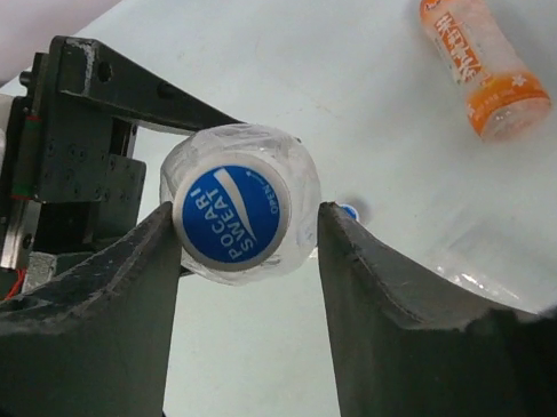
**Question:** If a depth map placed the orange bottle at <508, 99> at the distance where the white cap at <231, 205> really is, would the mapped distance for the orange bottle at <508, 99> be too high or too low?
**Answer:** too low

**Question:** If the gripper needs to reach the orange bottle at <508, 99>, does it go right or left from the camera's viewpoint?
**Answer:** right

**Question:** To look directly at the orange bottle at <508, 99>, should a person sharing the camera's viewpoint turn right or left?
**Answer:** right

